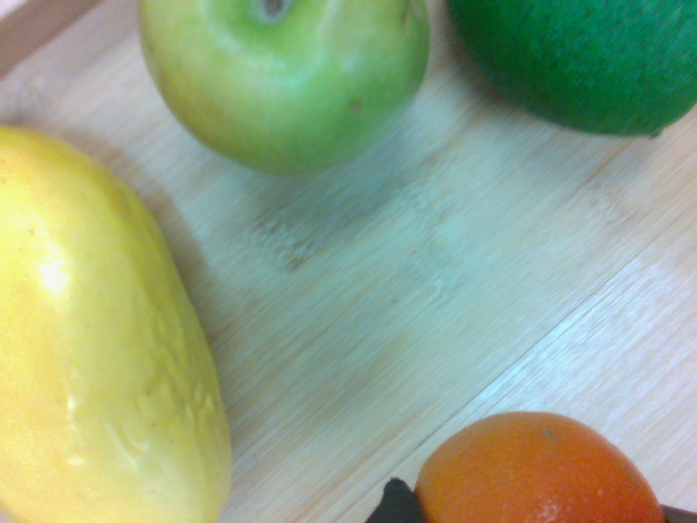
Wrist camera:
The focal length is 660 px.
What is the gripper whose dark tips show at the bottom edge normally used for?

It is used for grasping and picking up objects.

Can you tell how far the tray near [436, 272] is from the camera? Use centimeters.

21.7 centimeters

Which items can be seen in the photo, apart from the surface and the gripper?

Green apple, dark green fruit, long yellow fruit, orange citrus fruit

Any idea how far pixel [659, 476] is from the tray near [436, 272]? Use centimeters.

10.3 centimeters

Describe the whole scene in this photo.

A close view from above shows four pieces of fruit on a light wooden surface. A green apple and a dark green fruit are at the top, and a long yellow fruit is on the left. An orange citrus fruit sits at the bottom between dark gripper tips.

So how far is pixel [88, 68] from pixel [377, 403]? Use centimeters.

14.1 centimeters

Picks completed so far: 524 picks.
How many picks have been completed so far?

524 picks

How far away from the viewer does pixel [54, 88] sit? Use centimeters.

20.8 centimeters

